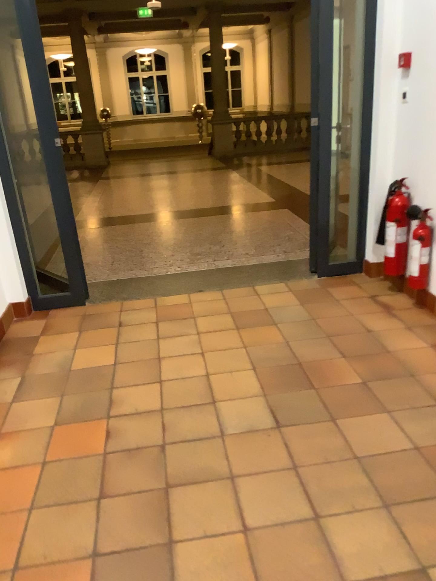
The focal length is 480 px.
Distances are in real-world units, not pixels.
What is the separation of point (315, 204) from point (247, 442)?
2.51 meters

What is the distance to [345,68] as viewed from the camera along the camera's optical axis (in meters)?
3.95

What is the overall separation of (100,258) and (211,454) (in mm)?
2931

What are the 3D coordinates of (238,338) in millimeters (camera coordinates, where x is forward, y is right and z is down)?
(2904, 130, 327)

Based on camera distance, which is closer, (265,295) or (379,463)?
(379,463)

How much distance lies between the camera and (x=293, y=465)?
189 cm

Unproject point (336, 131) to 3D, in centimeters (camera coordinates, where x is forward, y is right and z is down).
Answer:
(412, 102, -131)

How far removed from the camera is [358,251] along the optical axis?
3.72m

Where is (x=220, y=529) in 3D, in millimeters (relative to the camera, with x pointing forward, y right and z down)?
(1627, 11, 829)

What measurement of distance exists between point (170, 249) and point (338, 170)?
173 centimetres

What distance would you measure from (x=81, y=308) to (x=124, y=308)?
319 millimetres

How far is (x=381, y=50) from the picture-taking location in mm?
3158

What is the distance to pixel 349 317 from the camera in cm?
305

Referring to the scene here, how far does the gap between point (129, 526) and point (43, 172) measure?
2.47 metres

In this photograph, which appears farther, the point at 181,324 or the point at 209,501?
the point at 181,324

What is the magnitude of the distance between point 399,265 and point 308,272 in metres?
0.72

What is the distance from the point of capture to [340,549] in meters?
1.52

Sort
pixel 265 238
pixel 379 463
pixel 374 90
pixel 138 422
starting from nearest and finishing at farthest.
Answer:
pixel 379 463 → pixel 138 422 → pixel 374 90 → pixel 265 238

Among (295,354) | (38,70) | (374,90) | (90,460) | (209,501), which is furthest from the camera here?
(374,90)

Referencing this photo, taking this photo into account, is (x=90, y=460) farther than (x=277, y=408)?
No

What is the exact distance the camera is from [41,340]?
3.04 meters

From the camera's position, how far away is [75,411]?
7.62 ft

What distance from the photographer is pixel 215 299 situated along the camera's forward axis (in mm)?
3479
